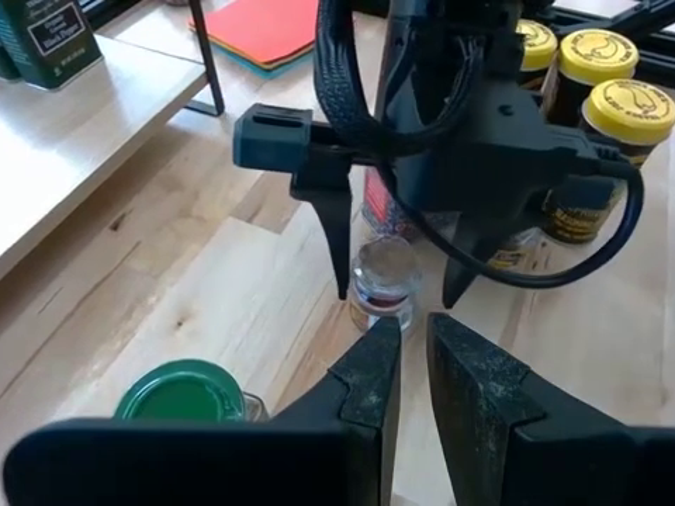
Ranking the spot at (599, 295) and the green-lidded jar at (180, 394) by distance from the camera, which comes out farther? -> The spot at (599, 295) sits farther back.
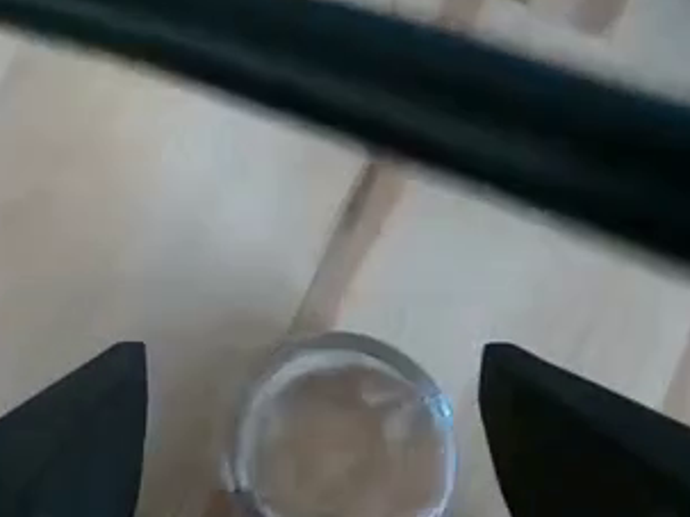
Ranking the spot at (415, 351) and the spot at (570, 499) by distance from the camera, which comes out farther? -> The spot at (415, 351) sits farther back.
